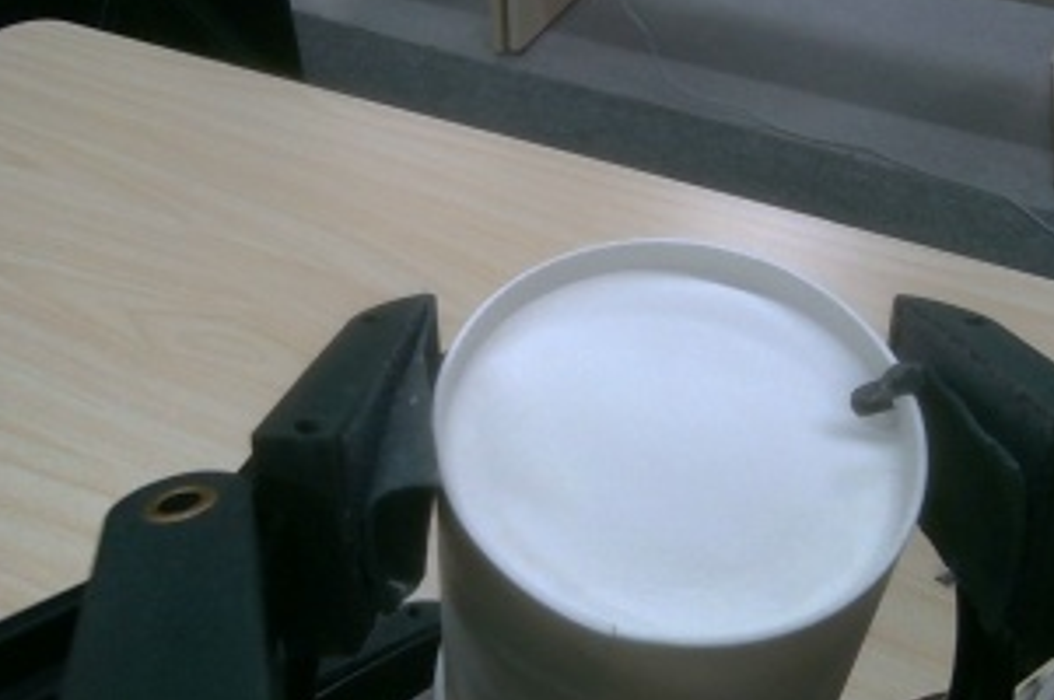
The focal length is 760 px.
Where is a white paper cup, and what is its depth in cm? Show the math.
Location: (681, 502)
Edge pixels: (442, 477), (922, 477)
Apparent span = 922 - 442 = 480 px
Physical span ≈ 5.0 cm
Distance = focal length * physical span / apparent span = 760 * 5.0 / 480 = 7.9 cm
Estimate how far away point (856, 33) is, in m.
1.874
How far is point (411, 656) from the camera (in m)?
0.160
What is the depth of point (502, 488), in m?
0.080
